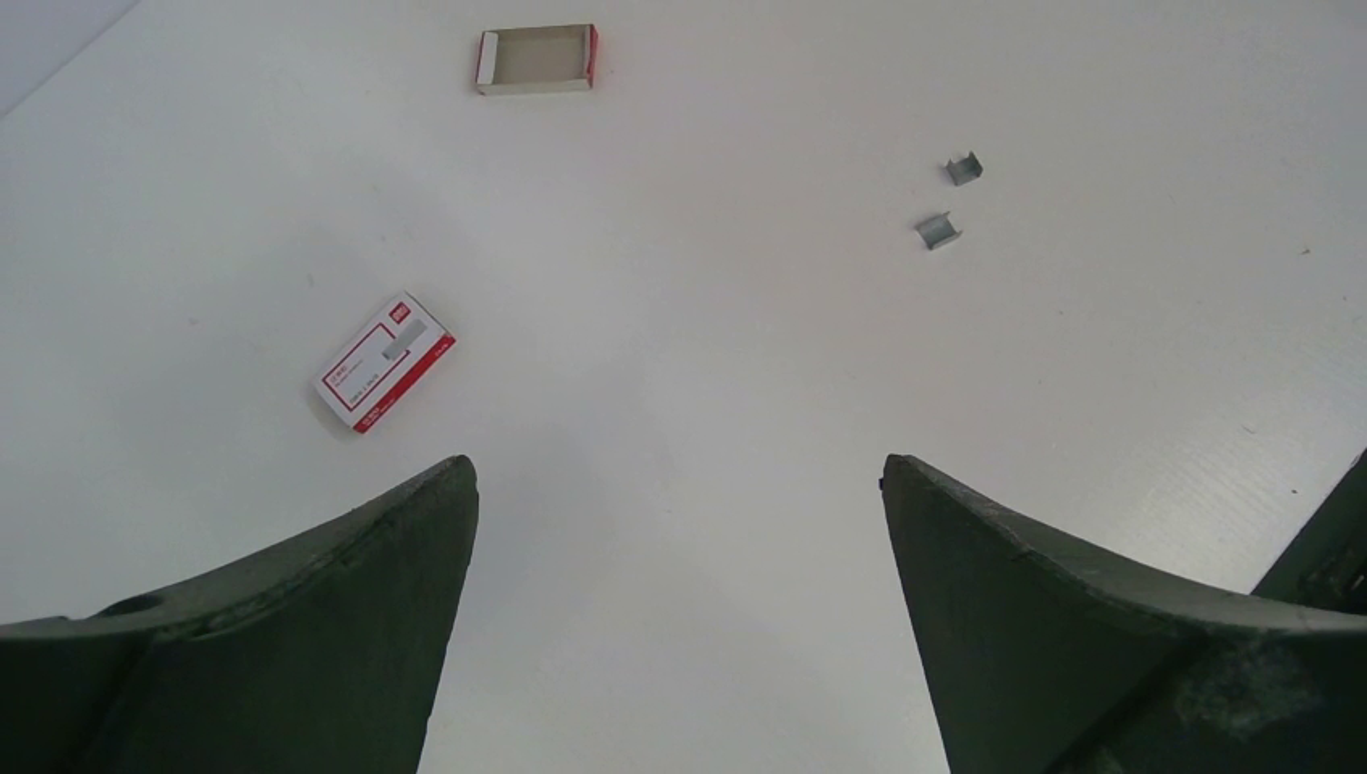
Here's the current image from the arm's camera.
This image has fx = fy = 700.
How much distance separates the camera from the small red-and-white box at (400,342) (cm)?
36.0

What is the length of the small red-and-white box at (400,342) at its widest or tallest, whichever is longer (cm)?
6.9

